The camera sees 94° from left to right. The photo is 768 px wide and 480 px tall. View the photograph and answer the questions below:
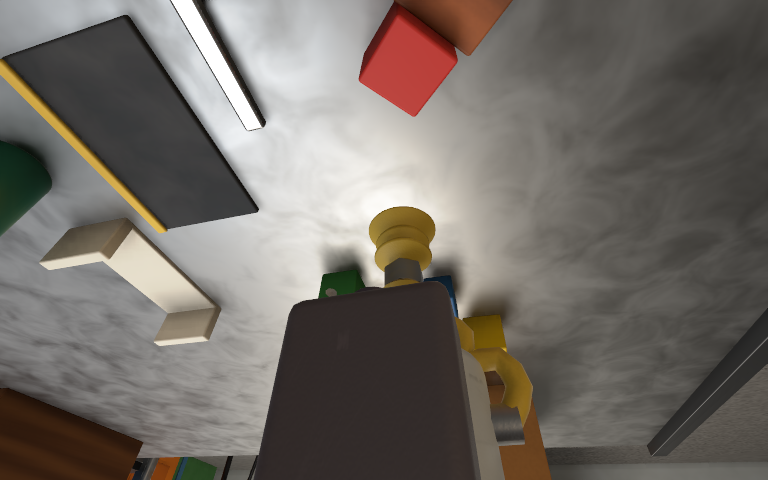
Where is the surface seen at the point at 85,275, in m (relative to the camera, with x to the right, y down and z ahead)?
(-0.341, 0.041, 0.413)

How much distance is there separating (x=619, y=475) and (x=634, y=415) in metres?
4.629

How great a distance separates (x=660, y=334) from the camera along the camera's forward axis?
1.493ft

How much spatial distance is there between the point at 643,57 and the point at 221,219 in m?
0.346

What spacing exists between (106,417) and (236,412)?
31.8 cm

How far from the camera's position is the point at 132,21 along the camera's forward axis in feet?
0.717

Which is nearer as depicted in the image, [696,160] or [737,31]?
[737,31]

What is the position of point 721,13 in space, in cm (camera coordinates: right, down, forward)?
(19.1, -12.8, 20.5)

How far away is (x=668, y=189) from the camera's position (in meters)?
0.294

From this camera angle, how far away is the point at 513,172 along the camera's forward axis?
0.946ft

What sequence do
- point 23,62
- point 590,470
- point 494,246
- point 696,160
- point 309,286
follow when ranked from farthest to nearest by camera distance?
1. point 590,470
2. point 309,286
3. point 494,246
4. point 696,160
5. point 23,62

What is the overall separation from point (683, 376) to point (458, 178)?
52.0 centimetres

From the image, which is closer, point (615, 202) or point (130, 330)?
point (615, 202)

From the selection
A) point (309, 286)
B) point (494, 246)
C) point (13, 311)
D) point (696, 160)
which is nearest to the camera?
point (696, 160)

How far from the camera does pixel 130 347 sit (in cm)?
54.1

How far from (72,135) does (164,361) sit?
422 mm

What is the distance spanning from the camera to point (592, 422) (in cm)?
69.5

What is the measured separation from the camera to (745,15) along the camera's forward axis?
0.205 metres

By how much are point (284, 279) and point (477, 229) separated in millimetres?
216

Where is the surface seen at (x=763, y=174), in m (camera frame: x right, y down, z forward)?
(0.294, -0.051, 0.280)

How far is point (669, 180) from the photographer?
288 mm

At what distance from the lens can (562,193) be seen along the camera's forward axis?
0.301 m

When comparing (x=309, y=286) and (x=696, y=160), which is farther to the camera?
(x=309, y=286)
